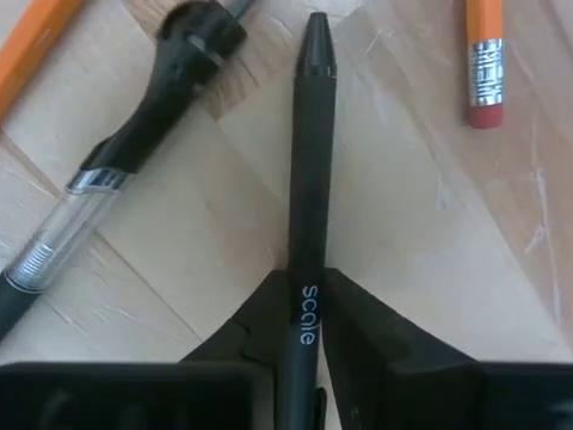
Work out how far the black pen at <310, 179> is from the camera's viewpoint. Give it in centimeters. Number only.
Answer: 9.3
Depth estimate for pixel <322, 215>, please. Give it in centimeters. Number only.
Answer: 9.6
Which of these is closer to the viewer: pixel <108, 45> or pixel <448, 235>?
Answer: pixel <108, 45>
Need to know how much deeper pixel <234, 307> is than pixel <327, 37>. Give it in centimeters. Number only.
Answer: 2.3
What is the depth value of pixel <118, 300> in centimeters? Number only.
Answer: 10.6
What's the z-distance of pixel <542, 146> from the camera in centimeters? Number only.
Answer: 10.1
